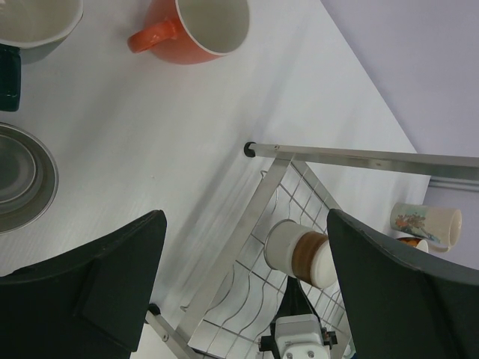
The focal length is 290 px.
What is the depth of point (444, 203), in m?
0.923
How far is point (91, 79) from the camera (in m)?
0.296
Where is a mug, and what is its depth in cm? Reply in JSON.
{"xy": [185, 31], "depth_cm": 24.8}
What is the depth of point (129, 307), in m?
0.105
